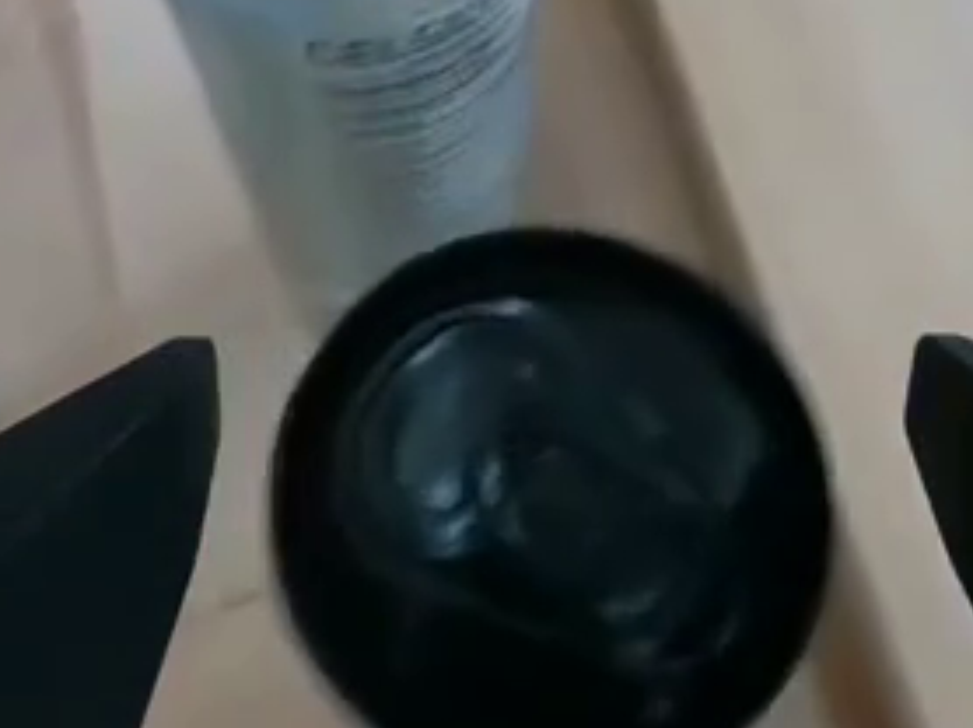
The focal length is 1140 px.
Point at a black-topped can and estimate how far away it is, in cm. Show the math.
Location: (554, 498)
Edge pixels: (317, 359), (789, 673)
Apparent span = √((789 − 317)² + (673 − 359)²) = 567 px
Actual span ≈ 5.3 cm
Depth = focal length × actual span / apparent span = 1140 × 5.3 / 567 = 10.7 cm
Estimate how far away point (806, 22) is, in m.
0.260
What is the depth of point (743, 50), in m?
0.257
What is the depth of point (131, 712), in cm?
8.6
